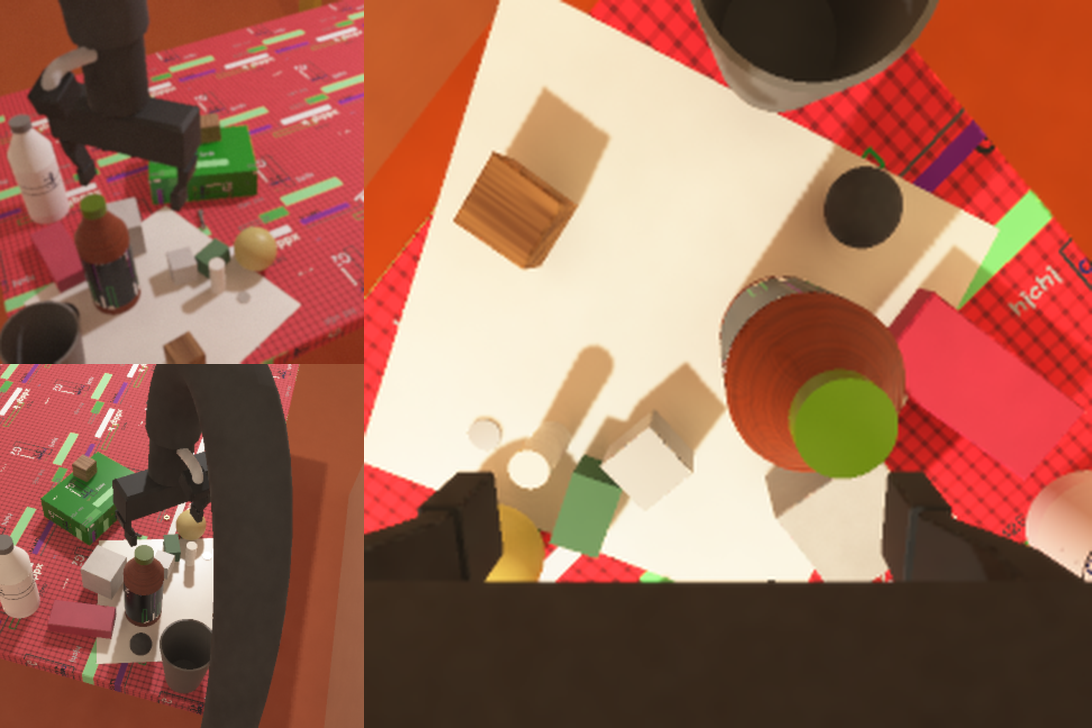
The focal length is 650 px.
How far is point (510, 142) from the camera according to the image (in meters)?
0.33

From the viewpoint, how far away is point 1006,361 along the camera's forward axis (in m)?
0.33

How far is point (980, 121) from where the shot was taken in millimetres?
1112

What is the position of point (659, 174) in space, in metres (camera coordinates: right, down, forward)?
(-0.034, -0.092, 0.338)

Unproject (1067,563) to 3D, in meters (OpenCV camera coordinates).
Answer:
(0.182, 0.108, 0.334)

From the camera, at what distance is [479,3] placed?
3.287 feet

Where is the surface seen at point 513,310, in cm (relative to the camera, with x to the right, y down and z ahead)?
(-11.3, -2.6, 34.8)

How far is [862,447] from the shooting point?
0.604ft

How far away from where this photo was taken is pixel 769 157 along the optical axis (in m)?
0.34

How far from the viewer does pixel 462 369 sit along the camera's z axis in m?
0.35

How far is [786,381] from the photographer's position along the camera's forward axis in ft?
0.67

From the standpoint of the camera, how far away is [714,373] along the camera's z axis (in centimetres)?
35.7
